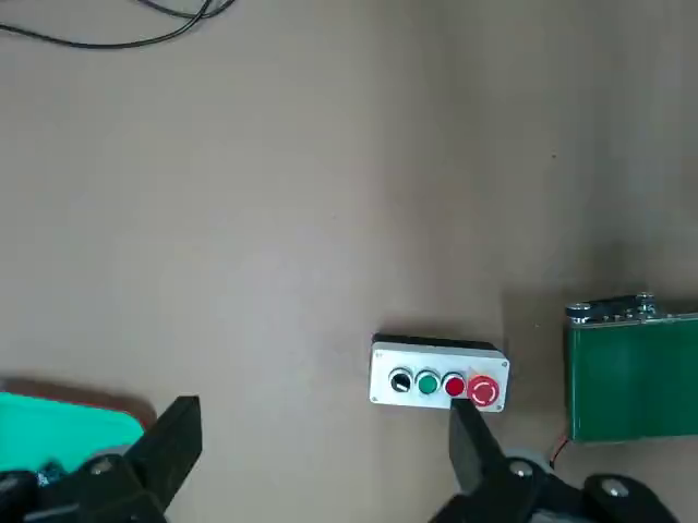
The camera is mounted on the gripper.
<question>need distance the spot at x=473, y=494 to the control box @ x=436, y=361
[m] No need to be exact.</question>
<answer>0.45 metres</answer>
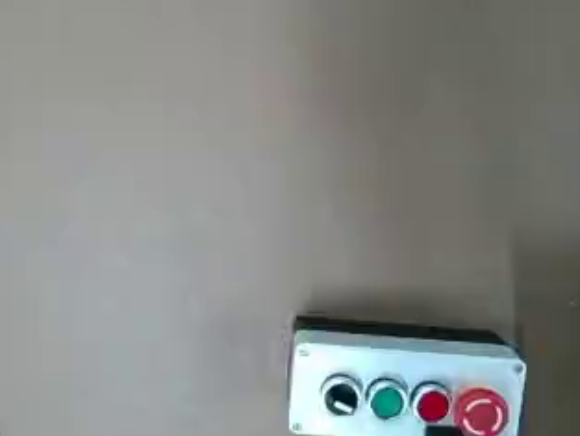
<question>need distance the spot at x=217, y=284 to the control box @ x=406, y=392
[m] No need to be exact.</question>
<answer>0.17 metres</answer>
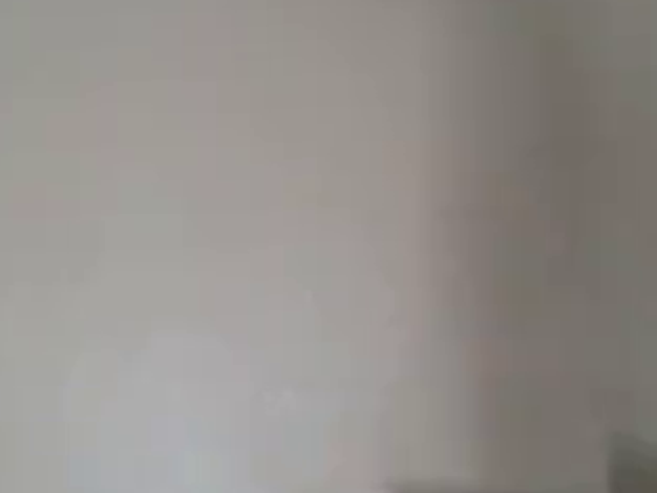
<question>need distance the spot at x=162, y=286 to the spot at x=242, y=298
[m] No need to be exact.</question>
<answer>0.06 metres</answer>
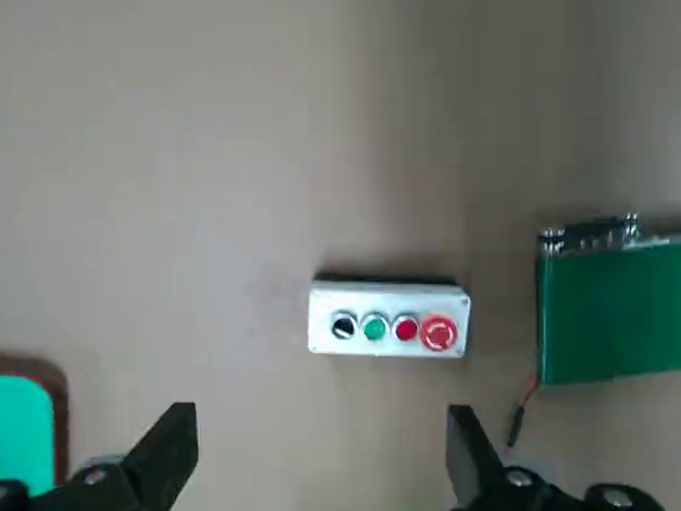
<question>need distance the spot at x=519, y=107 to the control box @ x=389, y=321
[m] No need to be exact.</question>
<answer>0.27 metres</answer>
